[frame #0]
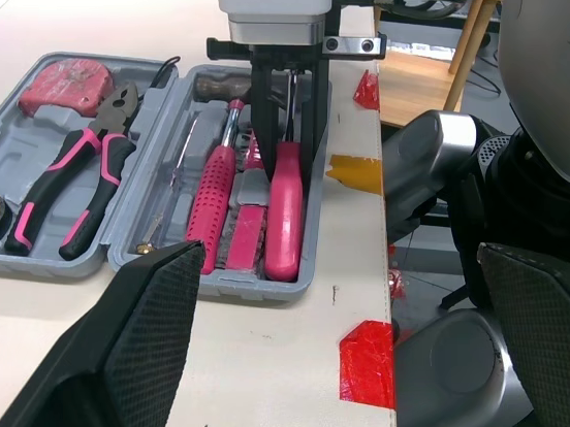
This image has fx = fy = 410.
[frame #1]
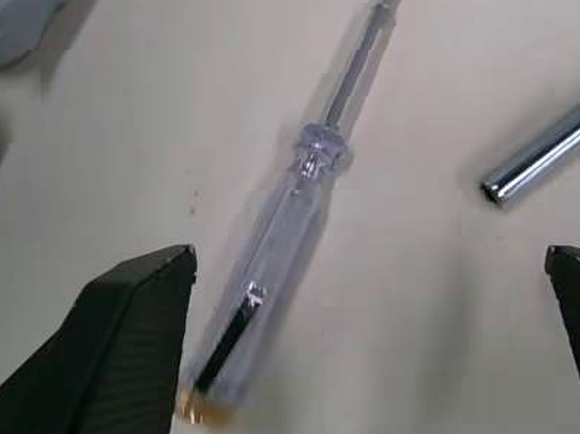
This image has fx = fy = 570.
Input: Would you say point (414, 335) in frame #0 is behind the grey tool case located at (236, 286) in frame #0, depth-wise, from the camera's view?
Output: yes
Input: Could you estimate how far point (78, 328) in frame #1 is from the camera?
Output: 6.9 cm
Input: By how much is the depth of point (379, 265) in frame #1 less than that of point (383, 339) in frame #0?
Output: 10.7 cm
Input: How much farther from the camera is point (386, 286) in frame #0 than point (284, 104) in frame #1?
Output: 11.0 cm
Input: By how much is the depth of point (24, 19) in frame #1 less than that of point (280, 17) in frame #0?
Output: 3.2 cm
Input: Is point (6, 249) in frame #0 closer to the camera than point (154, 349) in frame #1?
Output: no
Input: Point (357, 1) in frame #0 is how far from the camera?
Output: 21.1 cm
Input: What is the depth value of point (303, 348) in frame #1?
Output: 12.1 cm
